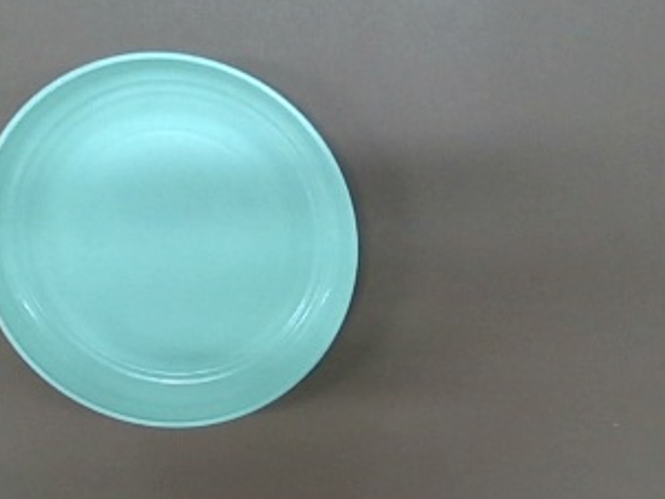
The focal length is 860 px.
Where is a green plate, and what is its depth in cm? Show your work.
Position in the image: (169, 224)
Edge pixels: (165, 54), (165, 425)
Apparent size = 425 - 54 = 371 px
Real size ≈ 19.5 cm
Distance from the camera = focal length × real size / apparent size = 860 × 19.5 / 371 = 45.2 cm
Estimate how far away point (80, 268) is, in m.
0.464
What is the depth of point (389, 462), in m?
0.507
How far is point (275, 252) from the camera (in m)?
0.459
